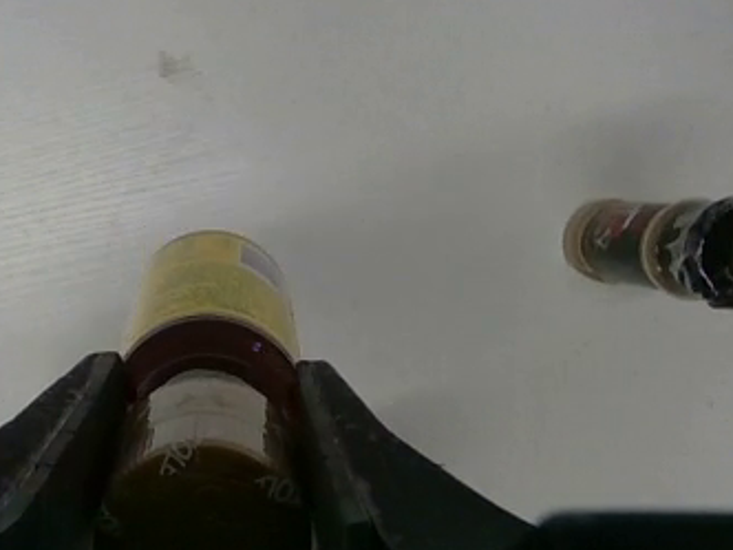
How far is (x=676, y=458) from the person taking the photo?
44.5cm

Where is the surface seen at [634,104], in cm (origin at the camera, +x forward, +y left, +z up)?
(42.5, -12.4, 8.0)

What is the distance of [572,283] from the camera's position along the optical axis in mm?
425

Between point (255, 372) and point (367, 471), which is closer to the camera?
point (367, 471)

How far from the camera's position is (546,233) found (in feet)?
1.378

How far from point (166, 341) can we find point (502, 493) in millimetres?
321

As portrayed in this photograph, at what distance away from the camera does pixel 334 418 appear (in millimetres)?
111

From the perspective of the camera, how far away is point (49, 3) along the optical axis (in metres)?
0.359

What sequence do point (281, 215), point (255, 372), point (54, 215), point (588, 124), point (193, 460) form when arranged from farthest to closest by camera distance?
point (588, 124)
point (281, 215)
point (54, 215)
point (255, 372)
point (193, 460)

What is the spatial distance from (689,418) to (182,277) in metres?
0.349

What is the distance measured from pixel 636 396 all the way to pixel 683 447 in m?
0.036

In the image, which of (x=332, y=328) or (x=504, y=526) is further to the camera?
(x=332, y=328)

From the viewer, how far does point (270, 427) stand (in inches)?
4.56

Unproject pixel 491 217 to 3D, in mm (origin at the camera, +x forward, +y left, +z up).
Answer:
(413, -57, 27)

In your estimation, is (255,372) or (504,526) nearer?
(504,526)

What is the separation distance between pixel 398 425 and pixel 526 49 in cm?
18.3

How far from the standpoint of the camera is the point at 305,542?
0.362 ft

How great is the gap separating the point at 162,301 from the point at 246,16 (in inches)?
10.23

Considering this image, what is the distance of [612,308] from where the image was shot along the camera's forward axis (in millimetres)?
431

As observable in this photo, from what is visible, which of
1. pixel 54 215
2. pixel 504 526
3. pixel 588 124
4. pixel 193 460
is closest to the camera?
pixel 504 526

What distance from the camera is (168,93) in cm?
37.4

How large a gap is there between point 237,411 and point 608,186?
1.123ft

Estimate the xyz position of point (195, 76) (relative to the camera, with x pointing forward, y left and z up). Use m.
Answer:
(0.376, 0.076, 0.088)
